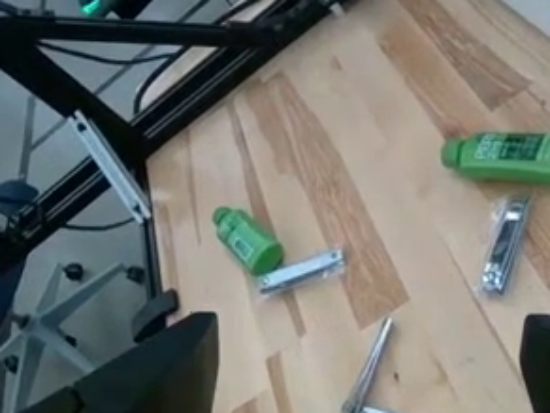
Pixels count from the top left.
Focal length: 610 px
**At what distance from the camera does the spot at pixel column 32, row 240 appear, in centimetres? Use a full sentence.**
Relative to the camera, the spot at pixel column 32, row 240 sits at a depth of 87.5 centimetres.

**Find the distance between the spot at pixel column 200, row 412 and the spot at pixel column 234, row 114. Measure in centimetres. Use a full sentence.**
The estimated distance from the spot at pixel column 234, row 114 to the spot at pixel column 200, row 412 is 66.6 centimetres.

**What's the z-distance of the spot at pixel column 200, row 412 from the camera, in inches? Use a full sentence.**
Measured from the camera, the spot at pixel column 200, row 412 is 3.7 inches away.

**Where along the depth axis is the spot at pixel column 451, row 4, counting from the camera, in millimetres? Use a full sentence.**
Along the camera's viewing axis, the spot at pixel column 451, row 4 is 609 millimetres out.

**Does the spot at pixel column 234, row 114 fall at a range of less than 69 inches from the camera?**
yes

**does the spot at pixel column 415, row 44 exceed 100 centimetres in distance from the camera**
no

